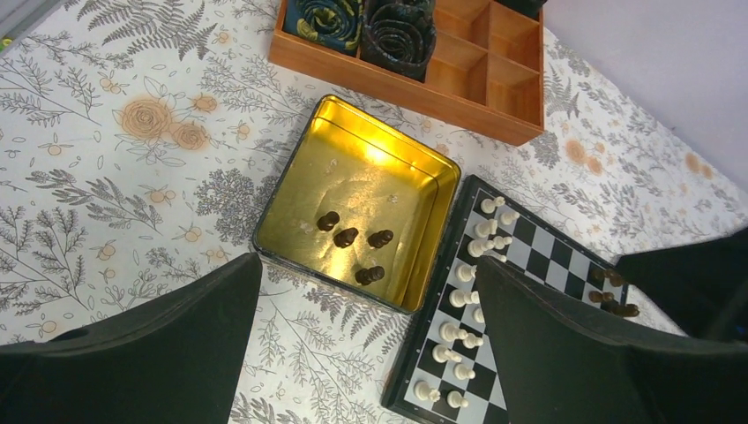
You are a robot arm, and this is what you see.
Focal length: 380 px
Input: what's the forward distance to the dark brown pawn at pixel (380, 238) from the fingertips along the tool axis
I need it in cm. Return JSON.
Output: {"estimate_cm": 15}
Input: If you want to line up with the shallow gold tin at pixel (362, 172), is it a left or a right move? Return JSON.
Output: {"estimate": "left"}
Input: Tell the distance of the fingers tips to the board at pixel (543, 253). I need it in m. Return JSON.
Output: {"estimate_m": 0.39}
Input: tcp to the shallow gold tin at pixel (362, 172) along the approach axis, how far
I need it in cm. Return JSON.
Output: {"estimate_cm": 23}
